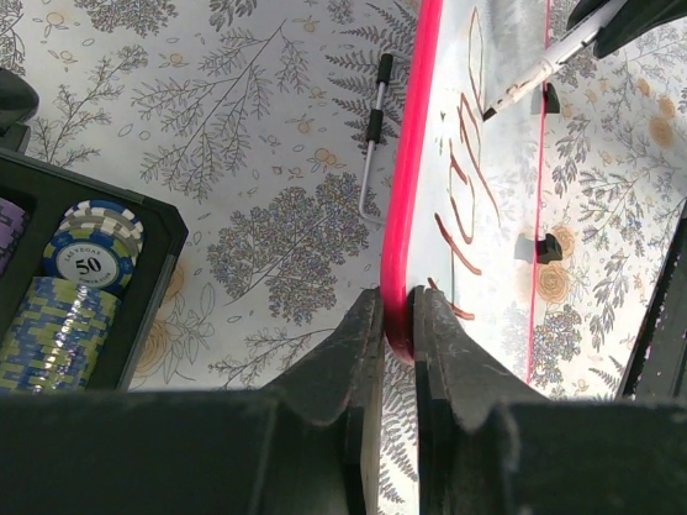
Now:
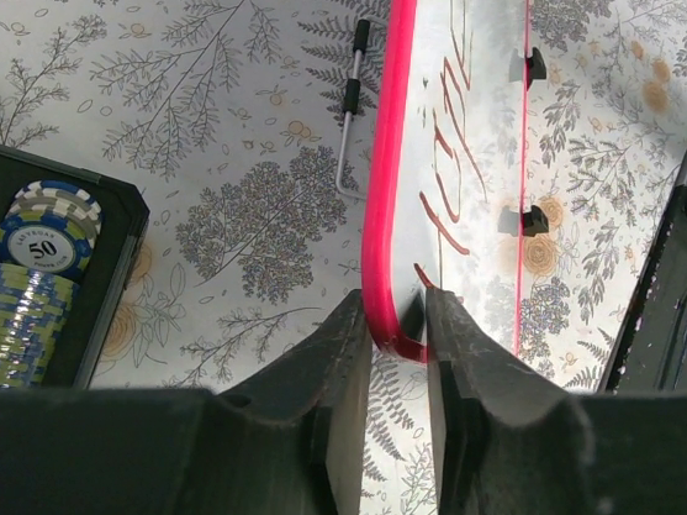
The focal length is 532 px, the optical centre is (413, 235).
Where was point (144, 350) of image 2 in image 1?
[174, 366]
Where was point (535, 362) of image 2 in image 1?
[548, 388]
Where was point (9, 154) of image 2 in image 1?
[60, 175]
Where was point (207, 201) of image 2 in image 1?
[237, 224]
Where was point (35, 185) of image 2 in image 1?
[84, 205]
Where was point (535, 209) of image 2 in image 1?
[550, 237]
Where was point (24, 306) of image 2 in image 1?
[71, 320]
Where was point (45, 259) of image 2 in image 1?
[89, 276]
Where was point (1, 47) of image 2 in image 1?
[50, 74]
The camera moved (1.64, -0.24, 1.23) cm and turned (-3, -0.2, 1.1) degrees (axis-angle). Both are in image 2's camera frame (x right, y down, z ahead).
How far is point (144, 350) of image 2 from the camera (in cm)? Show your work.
Match in image 1: (174, 366)
Lens distortion: small
With the camera's turn undone = (174, 366) rotated by (3, 0.2, -1.1) degrees = (181, 341)
Parallax in x = 181 - 144 = 37 px
Pixels from centre = 181 - 413 = -232 px
Depth = (focal length * move right - pixels from centre * move ahead) / parallax = (532 * 1.64 - (-232) * 1.23) / 37 = (872.48 - (-285.36)) / 37 = 1157.84 / 37 = 31.3 cm
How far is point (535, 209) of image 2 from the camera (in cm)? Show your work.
Match in image 1: (550, 237)
Lens distortion: small
With the camera's turn undone = (550, 237) rotated by (3, 0.2, -1.1) degrees = (552, 206)
Parallax in x = 552 - 535 = 17 px
Pixels from centre = 552 - 413 = 139 px
Depth = (focal length * move right - pixels from centre * move ahead) / parallax = (532 * 1.64 - 139 * 1.23) / 17 = (872.48 - 170.97) / 17 = 701.51 / 17 = 41.3 cm
